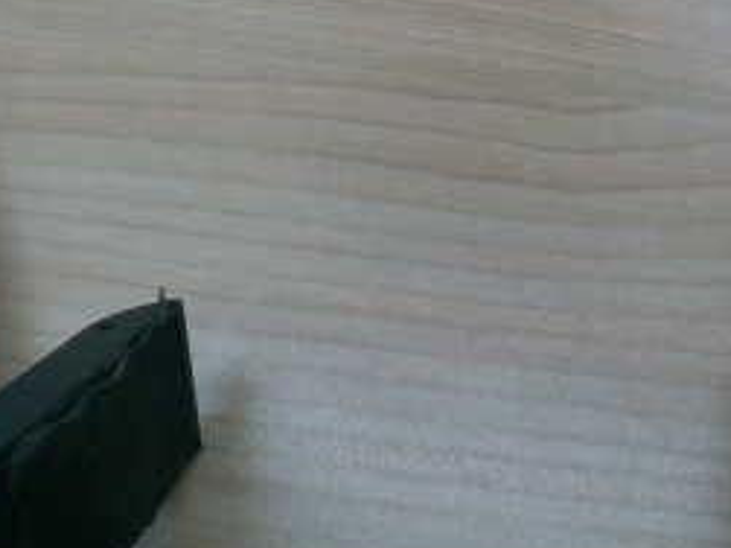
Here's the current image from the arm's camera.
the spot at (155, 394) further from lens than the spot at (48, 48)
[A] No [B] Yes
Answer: A
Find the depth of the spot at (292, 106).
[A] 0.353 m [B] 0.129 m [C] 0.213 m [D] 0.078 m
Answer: B
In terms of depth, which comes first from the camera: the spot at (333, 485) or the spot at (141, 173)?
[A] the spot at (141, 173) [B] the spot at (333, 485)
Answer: B
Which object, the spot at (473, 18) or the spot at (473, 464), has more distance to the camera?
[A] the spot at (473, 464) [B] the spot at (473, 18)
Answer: B
